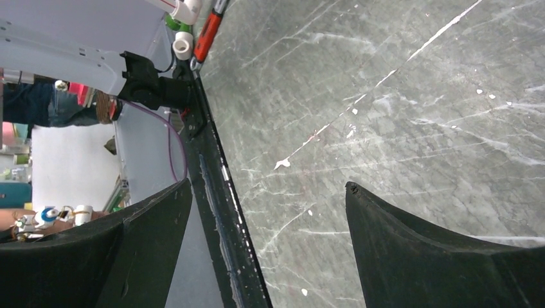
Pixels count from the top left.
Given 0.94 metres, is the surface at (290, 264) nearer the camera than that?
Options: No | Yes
Yes

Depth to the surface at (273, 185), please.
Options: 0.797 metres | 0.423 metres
0.423 metres

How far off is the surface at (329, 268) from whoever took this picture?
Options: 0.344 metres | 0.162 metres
0.344 metres

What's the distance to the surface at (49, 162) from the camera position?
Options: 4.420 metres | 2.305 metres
2.305 metres

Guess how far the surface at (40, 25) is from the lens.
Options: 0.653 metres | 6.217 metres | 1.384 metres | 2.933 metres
0.653 metres

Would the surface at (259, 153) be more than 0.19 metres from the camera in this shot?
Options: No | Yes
Yes

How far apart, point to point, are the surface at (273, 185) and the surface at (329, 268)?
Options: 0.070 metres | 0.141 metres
0.141 metres

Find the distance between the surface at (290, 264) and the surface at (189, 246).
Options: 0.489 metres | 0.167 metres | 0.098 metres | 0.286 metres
0.286 metres

